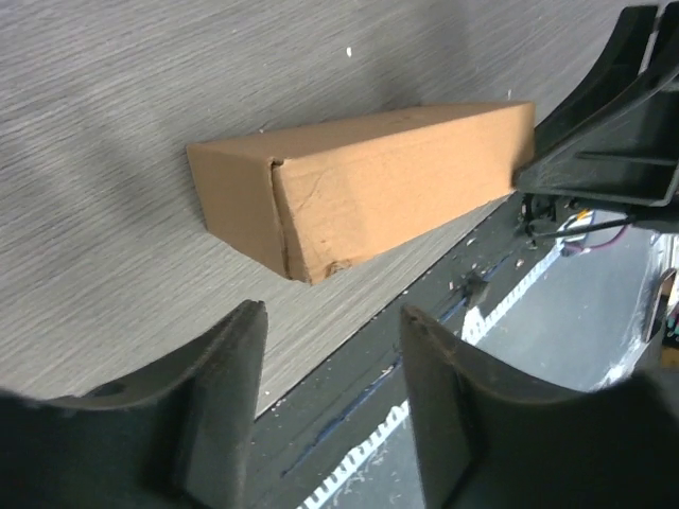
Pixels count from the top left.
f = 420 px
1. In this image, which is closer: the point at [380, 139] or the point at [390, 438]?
Should be the point at [380, 139].
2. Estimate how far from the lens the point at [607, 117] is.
About 22.3 centimeters.
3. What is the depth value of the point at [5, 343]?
Looks like 19.5 centimeters.
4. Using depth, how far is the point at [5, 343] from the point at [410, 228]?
Straight line: 19.9 centimeters.
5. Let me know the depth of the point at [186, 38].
Estimated at 20.8 centimeters.
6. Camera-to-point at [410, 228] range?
Roughly 20.0 centimeters from the viewpoint.
